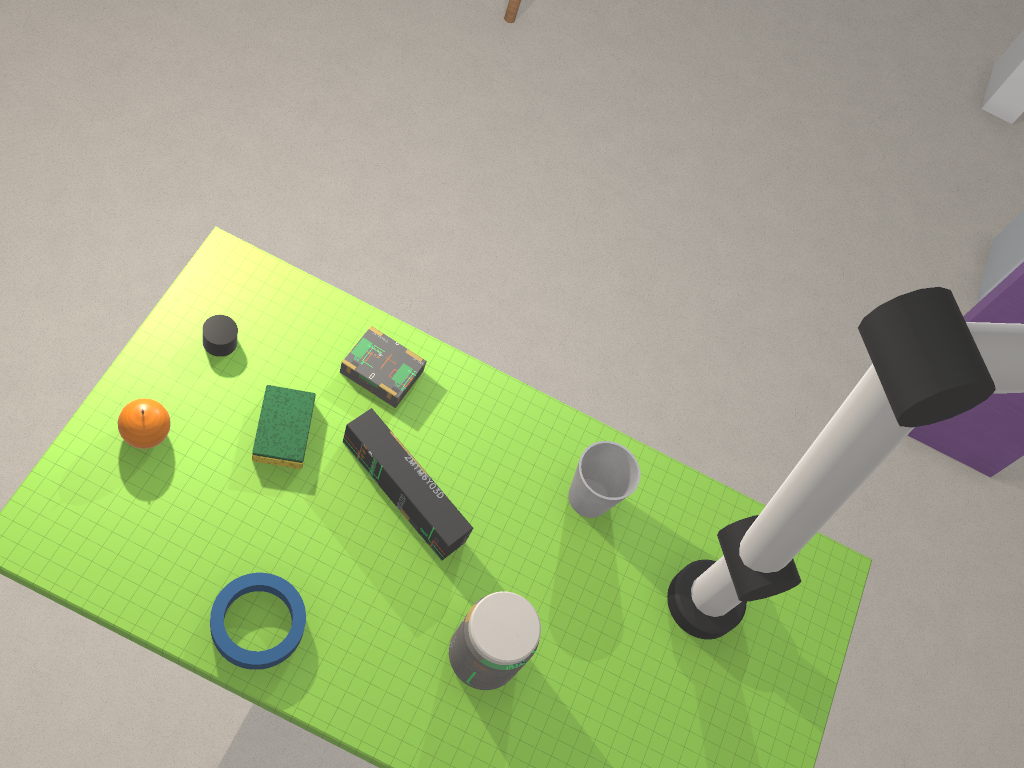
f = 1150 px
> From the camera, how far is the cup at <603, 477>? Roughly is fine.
About 1.5 m
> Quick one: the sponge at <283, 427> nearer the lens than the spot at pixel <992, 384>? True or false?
False
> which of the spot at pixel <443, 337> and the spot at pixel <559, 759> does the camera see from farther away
The spot at pixel <443, 337>
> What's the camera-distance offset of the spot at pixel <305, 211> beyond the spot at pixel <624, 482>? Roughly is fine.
About 1.0 m
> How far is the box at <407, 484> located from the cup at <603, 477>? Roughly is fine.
About 0.3 m
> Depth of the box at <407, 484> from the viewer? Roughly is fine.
About 1.4 m
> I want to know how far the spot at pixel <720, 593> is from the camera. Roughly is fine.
About 1.3 m
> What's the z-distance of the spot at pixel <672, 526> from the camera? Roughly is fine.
About 1.5 m
